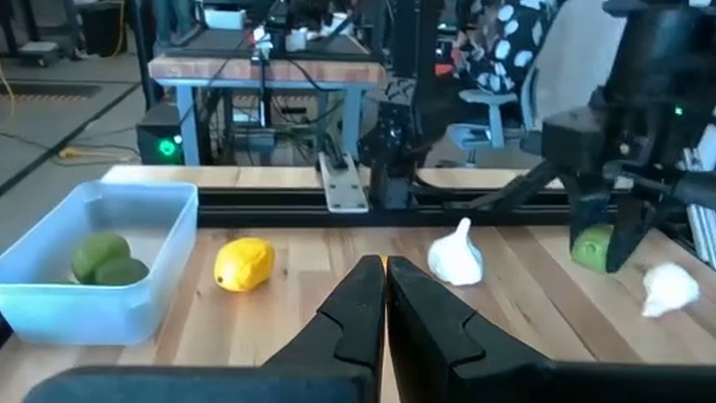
The distance from the camera to the point at 11,130 is 304 cm.
From the viewpoint of this photo, the point at 204,142 is 171 cm away.
Checking the point at 476,211 against the point at 610,140, the one with less depth is the point at 610,140.
Along the camera's viewing axis, the point at 78,134 is 304 cm out.
The distance separating the point at 610,140 and the point at 11,130 is roughly 381 cm.
